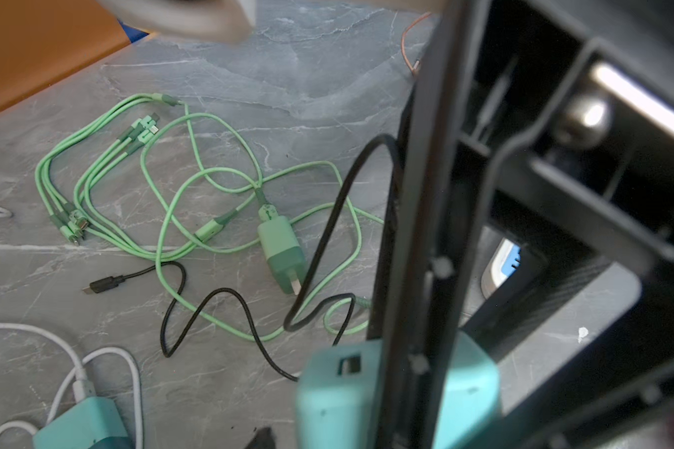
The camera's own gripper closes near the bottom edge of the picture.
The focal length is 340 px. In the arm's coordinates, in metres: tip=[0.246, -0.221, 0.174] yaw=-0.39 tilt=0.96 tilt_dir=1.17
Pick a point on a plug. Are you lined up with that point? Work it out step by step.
Plug: at (81, 445)
Where the gripper would land if lowered straight down: (382, 442)
Error right in the picture ~ -0.191 m
Error up in the picture ~ 0.001 m
Picture right, in the arm's axes = (cos(yaw), sin(yaw)) = (cos(-0.39), sin(-0.39)) = (0.925, -0.380)
Picture up, in the arm's axes = (-sin(yaw), cos(yaw)) = (0.380, 0.925)
Move = error right * picture right + error up * picture up = -0.191 * (0.925, -0.380) + 0.001 * (0.380, 0.925) = (-0.176, 0.074) m
Goal = tip + move = (0.246, -0.221) + (-0.176, 0.074) = (0.070, -0.147) m
Distance to move = sqrt((-0.176)**2 + 0.074**2) = 0.191 m
Lined up (within 0.02 m)? 0.191 >= 0.02, so no
